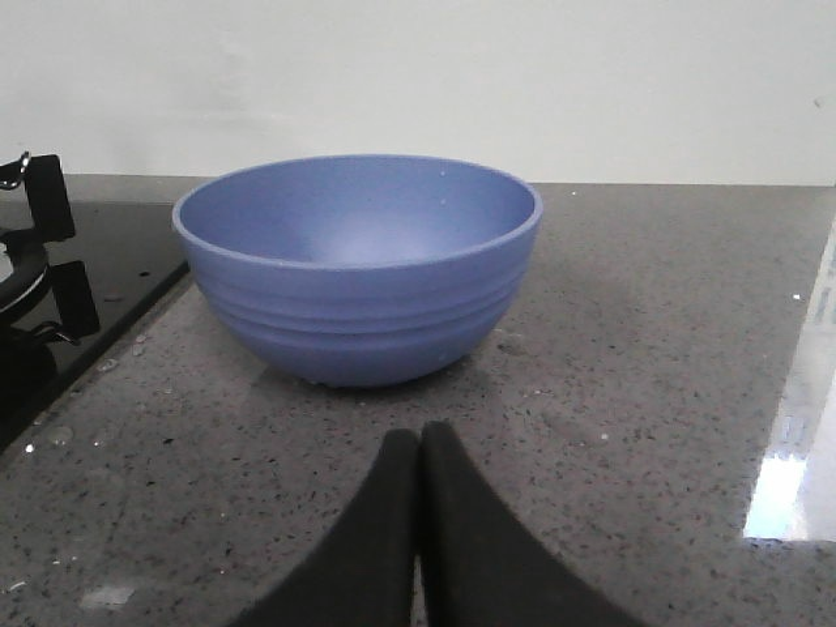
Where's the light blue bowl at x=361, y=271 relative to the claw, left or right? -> left
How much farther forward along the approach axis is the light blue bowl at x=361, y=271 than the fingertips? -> 90 millimeters
